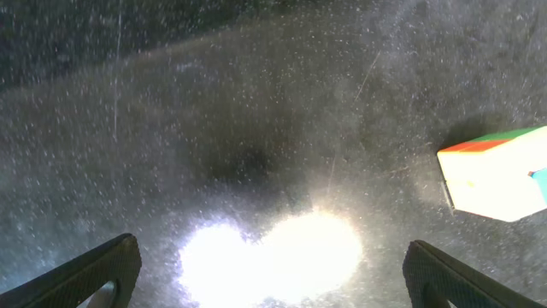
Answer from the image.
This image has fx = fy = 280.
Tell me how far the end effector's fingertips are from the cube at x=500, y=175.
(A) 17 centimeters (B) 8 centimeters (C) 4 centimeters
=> (A)
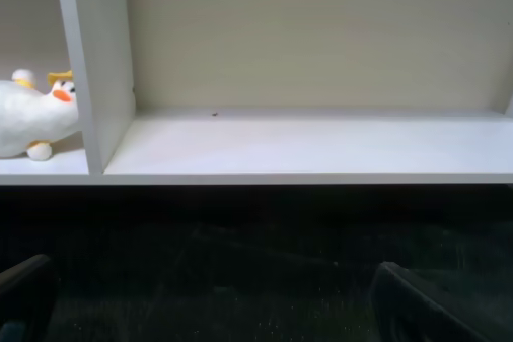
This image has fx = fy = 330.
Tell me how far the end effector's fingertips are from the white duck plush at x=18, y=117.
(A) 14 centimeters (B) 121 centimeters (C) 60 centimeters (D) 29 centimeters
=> (D)
